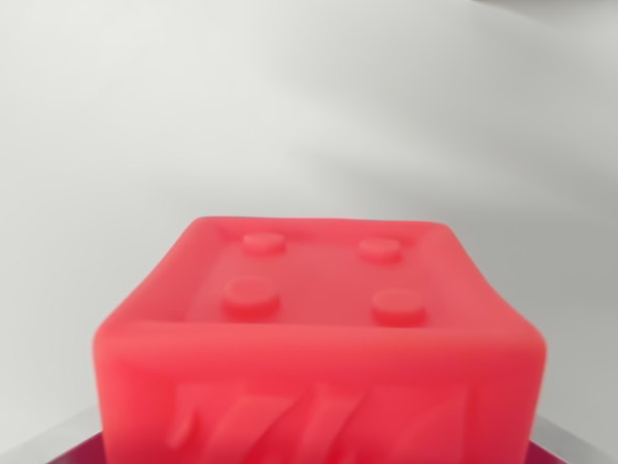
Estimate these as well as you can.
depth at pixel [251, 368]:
0.07 metres.
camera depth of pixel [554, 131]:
0.21 metres.
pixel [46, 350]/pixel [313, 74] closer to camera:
Pixel [313, 74].
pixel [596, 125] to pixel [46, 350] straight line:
0.26 metres.
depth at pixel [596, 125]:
0.21 metres.
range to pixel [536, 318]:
0.23 metres.
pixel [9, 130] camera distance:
0.22 metres.
